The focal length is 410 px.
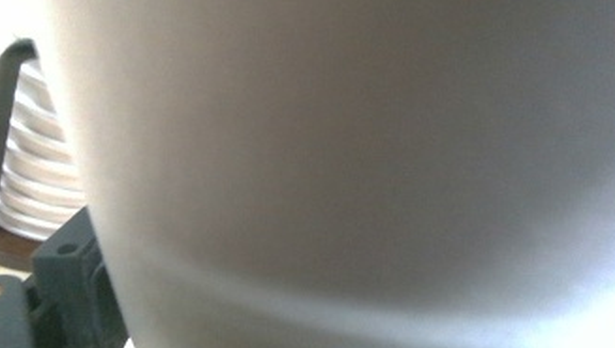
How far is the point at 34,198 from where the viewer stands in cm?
16.9

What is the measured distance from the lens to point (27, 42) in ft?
0.381

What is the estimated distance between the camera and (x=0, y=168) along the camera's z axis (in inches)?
6.03

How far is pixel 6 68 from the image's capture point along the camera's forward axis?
0.389 feet

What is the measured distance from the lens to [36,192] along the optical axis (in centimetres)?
16.6

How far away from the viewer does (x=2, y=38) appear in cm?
12.7

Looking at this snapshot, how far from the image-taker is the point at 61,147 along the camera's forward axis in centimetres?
14.9

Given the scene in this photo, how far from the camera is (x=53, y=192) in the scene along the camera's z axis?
167 mm

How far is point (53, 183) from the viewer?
163 mm
